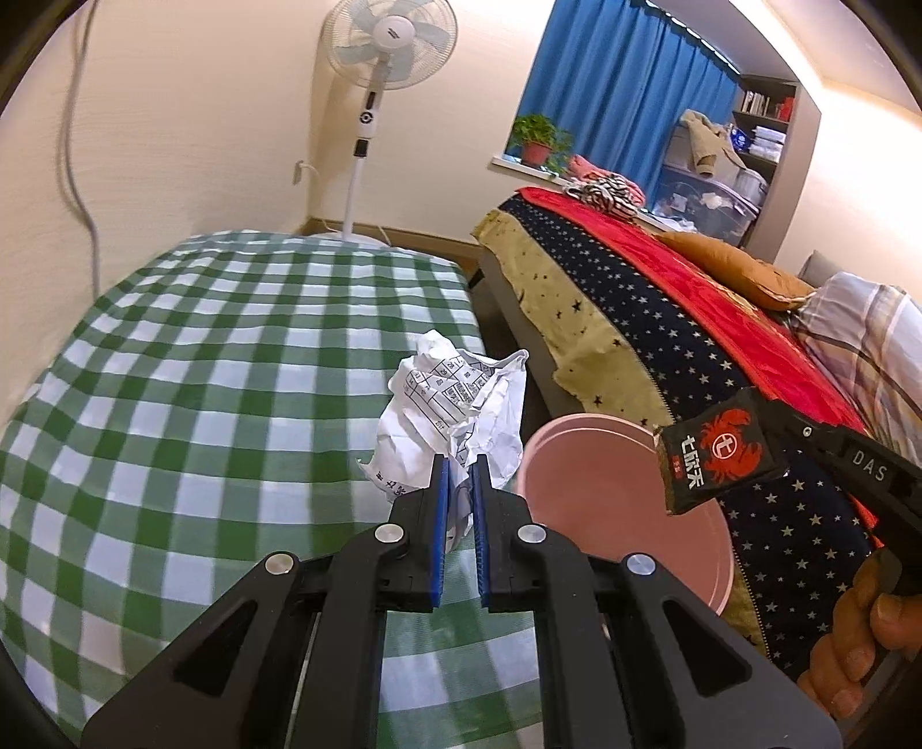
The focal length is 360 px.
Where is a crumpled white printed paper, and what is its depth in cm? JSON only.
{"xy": [456, 409], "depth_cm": 13.8}
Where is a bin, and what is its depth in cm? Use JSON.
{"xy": [605, 507], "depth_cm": 40.2}
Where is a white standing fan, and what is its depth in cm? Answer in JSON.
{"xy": [369, 116], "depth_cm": 96.8}
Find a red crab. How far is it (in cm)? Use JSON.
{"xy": [718, 458], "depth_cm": 17.2}
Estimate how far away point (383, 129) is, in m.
1.16
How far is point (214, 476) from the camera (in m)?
0.19
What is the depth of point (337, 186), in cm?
129.4
